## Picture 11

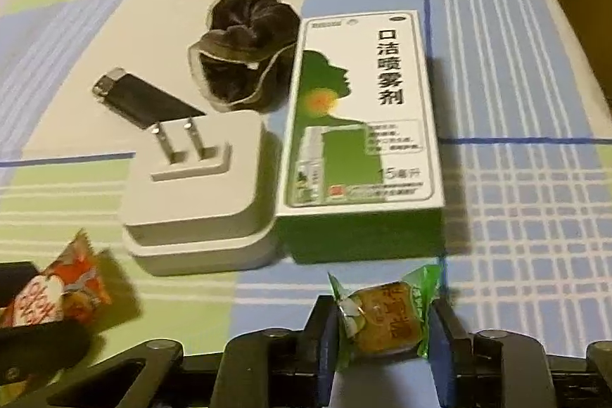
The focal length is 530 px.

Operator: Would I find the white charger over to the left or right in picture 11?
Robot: left
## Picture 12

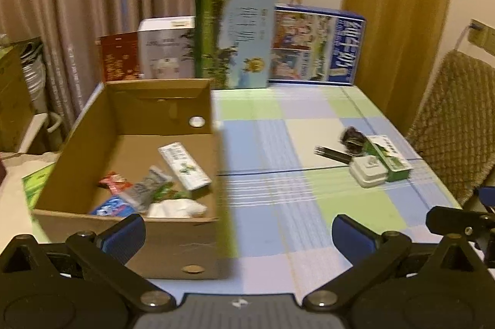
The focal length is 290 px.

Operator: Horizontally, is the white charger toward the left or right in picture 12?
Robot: right
